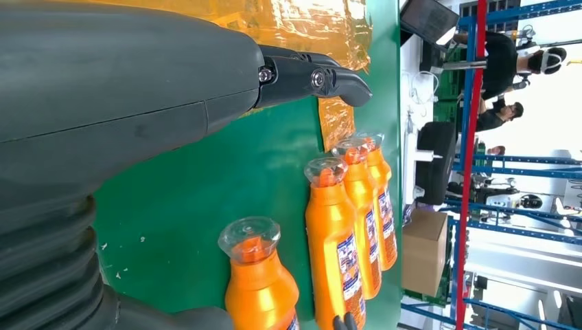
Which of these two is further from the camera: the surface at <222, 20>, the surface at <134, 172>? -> surface at <222, 20>
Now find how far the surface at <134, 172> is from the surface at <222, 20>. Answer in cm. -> 16.8
